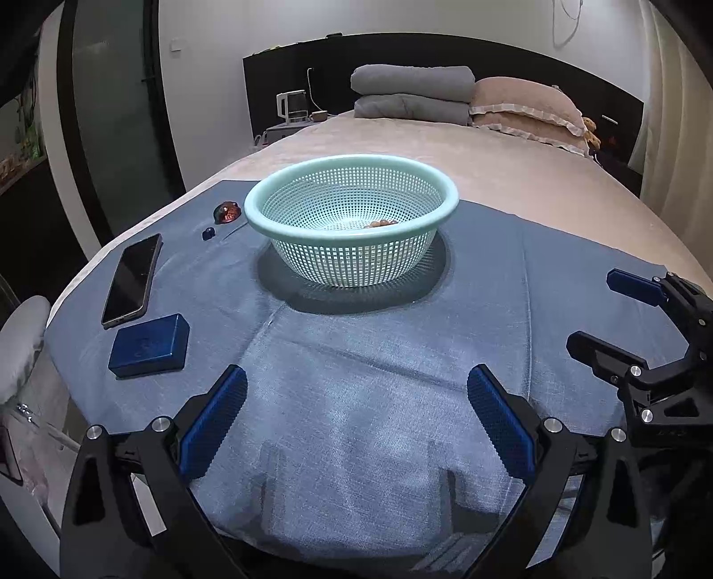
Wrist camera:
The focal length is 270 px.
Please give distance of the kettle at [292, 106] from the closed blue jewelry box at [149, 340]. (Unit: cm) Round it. Approximately 175 centimeters.
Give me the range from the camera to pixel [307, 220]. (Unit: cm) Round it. Somewhere near 33 centimeters.
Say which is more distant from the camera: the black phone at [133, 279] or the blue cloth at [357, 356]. The more distant is the black phone.
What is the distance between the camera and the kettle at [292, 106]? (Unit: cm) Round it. Around 144 centimeters.
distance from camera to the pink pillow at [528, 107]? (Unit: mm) The pink pillow at [528, 107] sits about 933 millimeters away.
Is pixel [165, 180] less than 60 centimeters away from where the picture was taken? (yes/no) No
